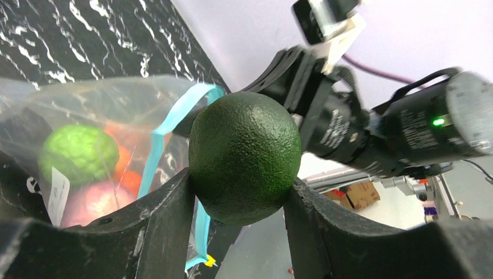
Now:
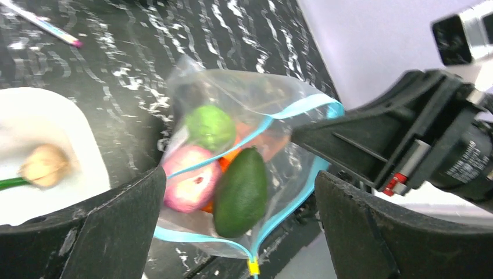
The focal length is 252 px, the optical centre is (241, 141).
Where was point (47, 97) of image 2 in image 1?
out of view
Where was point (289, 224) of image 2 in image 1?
[212, 227]
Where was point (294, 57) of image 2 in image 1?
[179, 57]
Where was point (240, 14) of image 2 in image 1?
[108, 15]
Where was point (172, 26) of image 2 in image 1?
[14, 31]
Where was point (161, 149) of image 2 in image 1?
[34, 190]
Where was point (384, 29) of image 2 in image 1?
[257, 24]
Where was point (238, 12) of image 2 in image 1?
[105, 12]
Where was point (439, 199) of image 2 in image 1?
[330, 165]
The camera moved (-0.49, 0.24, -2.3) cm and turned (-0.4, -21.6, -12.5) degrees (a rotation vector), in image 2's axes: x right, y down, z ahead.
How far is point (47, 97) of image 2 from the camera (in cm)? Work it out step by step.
Match in image 1: out of view, so can't triangulate
Depth by eye ≈ 22.5 cm
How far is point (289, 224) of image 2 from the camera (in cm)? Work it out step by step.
Match in image 1: (212, 227)
Lens distortion: small
With the camera's turn undone = (212, 227) rotated by (0.4, 21.6, 12.5) degrees = (289, 228)
Parallax in y = 228 - 224 = 4 px, too small to triangulate
Depth by eye ≈ 54.9 cm
